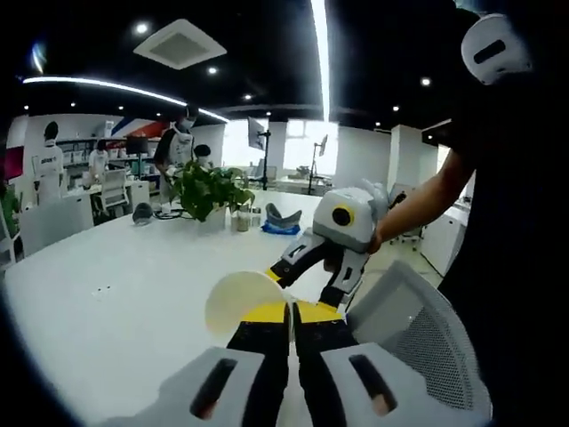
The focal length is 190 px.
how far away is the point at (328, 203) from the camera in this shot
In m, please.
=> 0.213 m
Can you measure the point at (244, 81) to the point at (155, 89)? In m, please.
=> 2.121 m
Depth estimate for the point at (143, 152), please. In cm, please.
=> 286.5 cm
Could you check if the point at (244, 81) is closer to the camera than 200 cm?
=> No
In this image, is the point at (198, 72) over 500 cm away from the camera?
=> No
